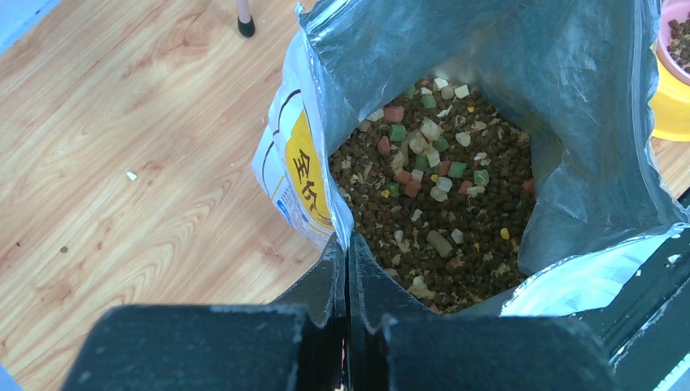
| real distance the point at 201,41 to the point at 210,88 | 62 millimeters |
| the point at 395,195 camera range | 377 millimeters |
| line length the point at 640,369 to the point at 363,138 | 404 millimeters |
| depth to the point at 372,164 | 376 millimeters |
